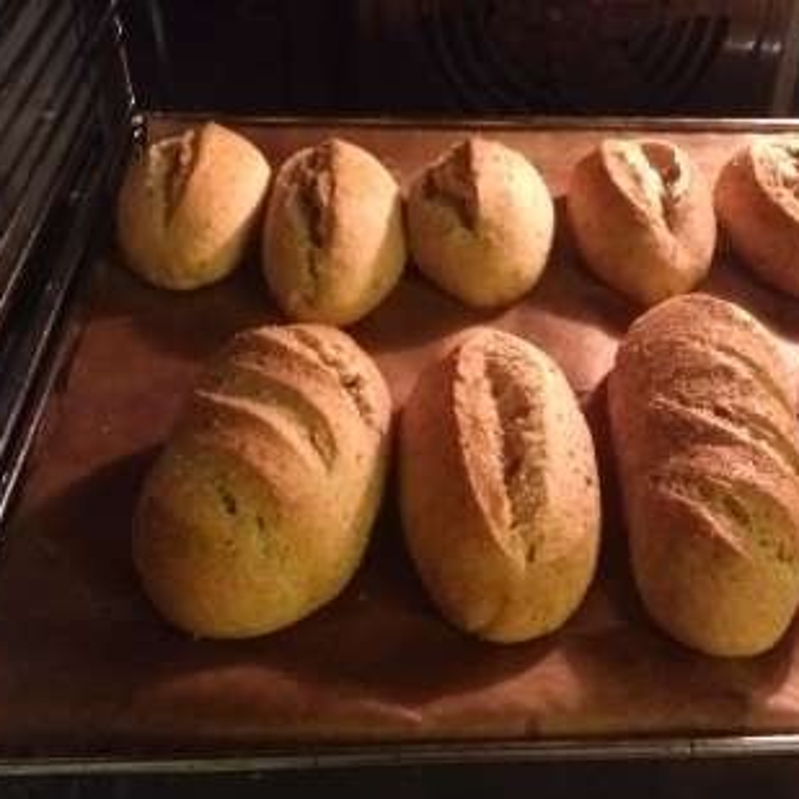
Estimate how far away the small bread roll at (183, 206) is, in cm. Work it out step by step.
Edge pixels: (196, 124), (196, 289)
True span ≈ 6.6 cm
Apparent span = 289 − 124 = 165 px
Focal length ≈ 1010 px
Distance from the camera = focal length × true span ÷ apparent span = 1010 × 6.6 ÷ 165 = 40.4 cm
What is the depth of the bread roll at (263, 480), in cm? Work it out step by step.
Edge pixels: (263, 325), (261, 636)
True span ≈ 9.3 cm
Apparent span = √((263 − 261)² + (636 − 325)²) = 311 px
Distance from the camera = focal length × true span ÷ apparent span = 1010 × 9.3 ÷ 311 = 30.2 cm
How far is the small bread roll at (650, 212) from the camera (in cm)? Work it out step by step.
Edge pixels: (643, 138), (643, 304)
True span ≈ 6.8 cm
Apparent span = 304 − 138 = 166 px
Distance from the camera = focal length × true span ÷ apparent span = 1010 × 6.8 ÷ 166 = 41.4 cm
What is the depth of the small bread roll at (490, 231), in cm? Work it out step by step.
Edge pixels: (480, 135), (480, 307)
True span ≈ 6.9 cm
Apparent span = 307 − 135 = 172 px
Distance from the camera = focal length × true span ÷ apparent span = 1010 × 6.9 ÷ 172 = 40.5 cm
